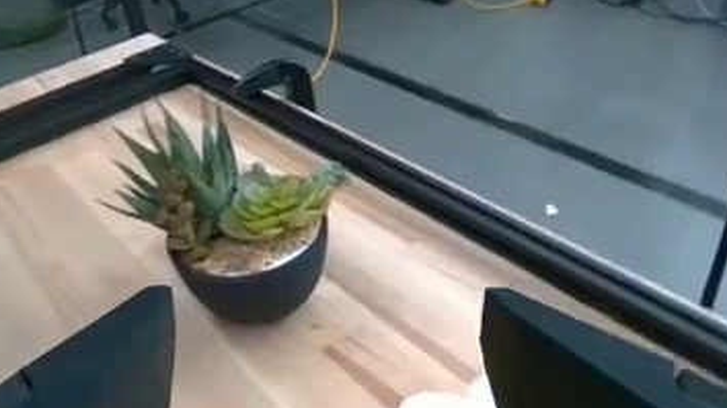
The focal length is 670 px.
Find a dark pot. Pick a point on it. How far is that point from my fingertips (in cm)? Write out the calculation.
Where the fingertips would meet: pixel (341, 309), depth ≈ 10.9 cm
Dark pot: pixel (251, 300), depth ≈ 39.6 cm
Forward = object depth − fingertip depth = 39.6 − 10.9 = 28.7 cm
Right of the fingertips ≈ -2.5 cm
Down from the fingertips ≈ 4.4 cm
Distance = √(forward² + right² + down²) = √(28.7² + (-2.5)² + 4.4²) = 29.1 cm
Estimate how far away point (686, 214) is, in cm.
171.5
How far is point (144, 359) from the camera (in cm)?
8.7
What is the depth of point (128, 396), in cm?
8.1
